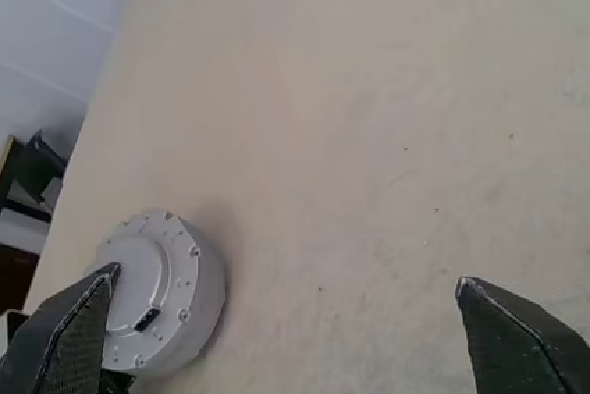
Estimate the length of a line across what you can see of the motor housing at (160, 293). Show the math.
True size ≈ 9.7 cm
Opposite edges: (149, 209), (172, 372)
Apparent size = √((172 − 149)² + (372 − 209)²) = 165 px
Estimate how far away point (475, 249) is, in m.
0.19
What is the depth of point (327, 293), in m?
0.24
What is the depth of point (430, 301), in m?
0.20
